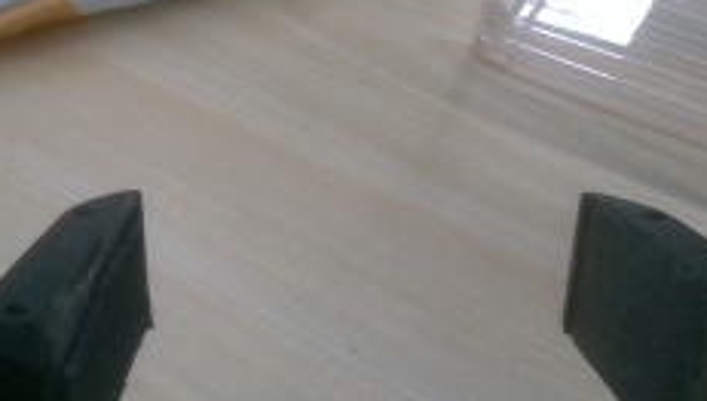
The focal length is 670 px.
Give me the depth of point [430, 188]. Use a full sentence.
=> From the lens, point [430, 188] is about 0.202m away.
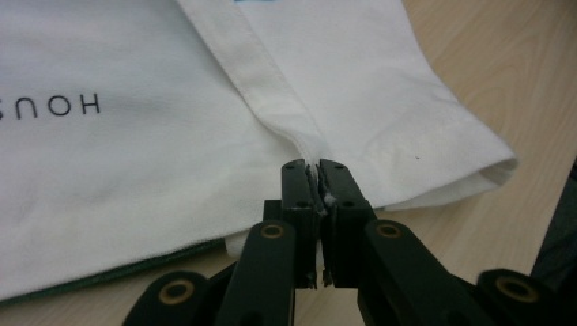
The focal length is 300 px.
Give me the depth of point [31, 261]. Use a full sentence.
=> From the lens, point [31, 261] is about 0.092m away.
